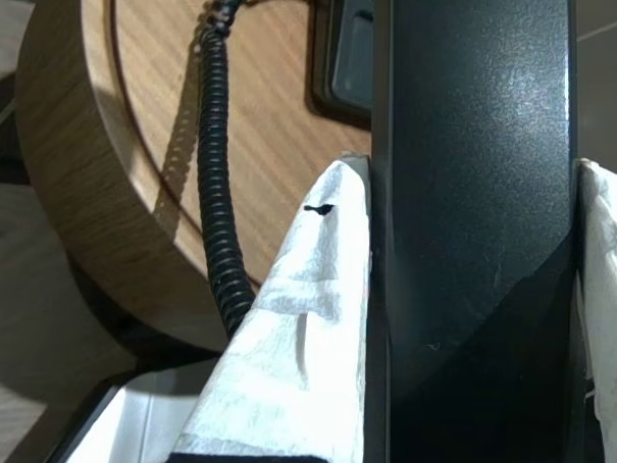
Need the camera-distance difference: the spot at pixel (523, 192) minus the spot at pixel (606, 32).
About -100.1 centimetres.
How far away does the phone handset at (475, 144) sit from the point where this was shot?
About 9.9 centimetres.
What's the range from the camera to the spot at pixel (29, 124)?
About 42.8 centimetres.
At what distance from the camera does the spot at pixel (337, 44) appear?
About 43.1 centimetres.
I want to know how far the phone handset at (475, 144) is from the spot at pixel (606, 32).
About 116.8 centimetres.
